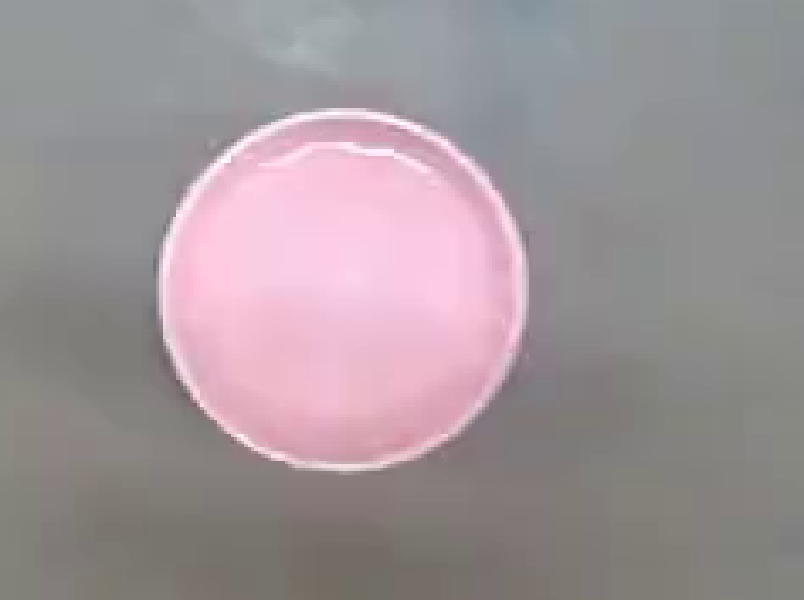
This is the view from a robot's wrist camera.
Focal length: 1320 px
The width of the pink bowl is 136 mm.
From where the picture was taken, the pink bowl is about 513 mm away.
